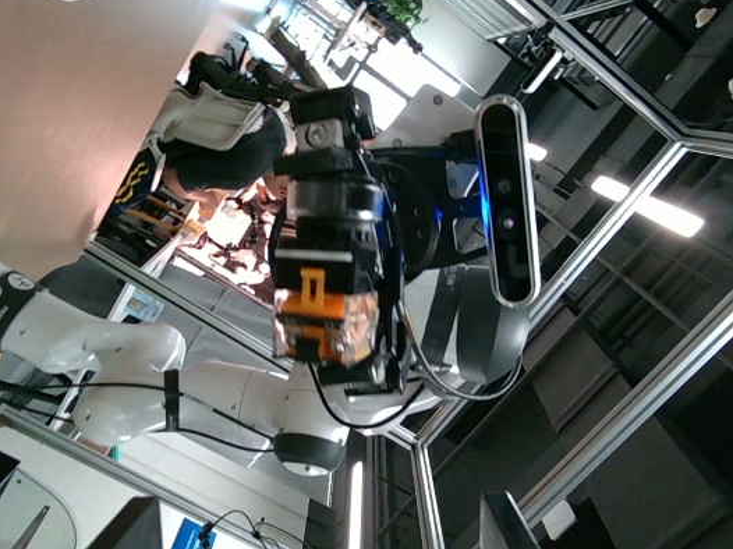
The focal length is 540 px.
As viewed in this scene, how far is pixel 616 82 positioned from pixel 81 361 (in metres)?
1.253

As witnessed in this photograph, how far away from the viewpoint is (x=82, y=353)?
0.849m

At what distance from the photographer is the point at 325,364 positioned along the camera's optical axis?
0.881 feet

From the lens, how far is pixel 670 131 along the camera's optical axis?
1.292 meters

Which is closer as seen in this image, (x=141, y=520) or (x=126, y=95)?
(x=141, y=520)

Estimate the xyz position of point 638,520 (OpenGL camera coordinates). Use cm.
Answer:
(116.5, -105.3, -225.9)

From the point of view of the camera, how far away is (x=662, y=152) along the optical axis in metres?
1.325

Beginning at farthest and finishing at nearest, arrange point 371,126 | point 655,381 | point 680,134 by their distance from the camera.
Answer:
1. point 680,134
2. point 655,381
3. point 371,126

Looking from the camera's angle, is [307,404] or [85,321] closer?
[307,404]

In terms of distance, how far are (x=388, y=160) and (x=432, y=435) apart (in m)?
1.397

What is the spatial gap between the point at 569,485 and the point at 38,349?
3.179 ft

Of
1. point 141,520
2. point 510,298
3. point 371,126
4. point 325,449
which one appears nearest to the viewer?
point 141,520

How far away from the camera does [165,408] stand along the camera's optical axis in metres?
0.813

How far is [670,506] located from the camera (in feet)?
7.104

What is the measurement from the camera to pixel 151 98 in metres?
1.313

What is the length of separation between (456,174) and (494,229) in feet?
0.148

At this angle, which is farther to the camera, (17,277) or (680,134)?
(680,134)

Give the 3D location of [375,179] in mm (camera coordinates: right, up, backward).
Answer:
(4, 48, -275)

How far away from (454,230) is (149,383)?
0.639 metres

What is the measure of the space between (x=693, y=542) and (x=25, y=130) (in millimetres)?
2481

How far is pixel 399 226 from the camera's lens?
0.323 metres

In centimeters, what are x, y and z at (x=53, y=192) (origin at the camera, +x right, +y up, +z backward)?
(-64.1, 16.7, -109.9)

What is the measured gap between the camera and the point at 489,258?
0.330 metres
